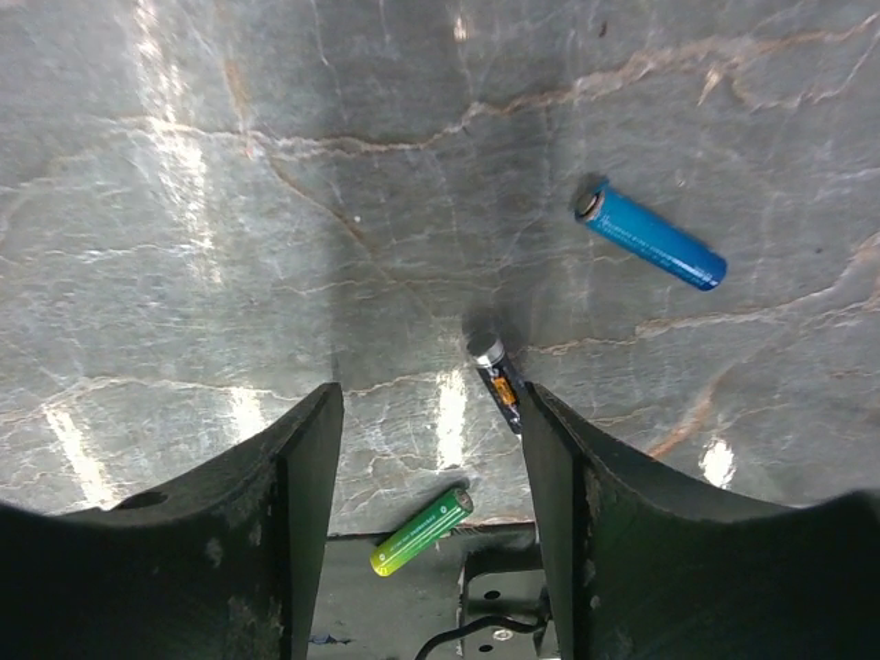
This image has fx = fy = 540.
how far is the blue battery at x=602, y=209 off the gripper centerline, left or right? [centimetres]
4.1 centimetres to the right, more or less.
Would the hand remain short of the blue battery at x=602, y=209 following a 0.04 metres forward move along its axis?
No
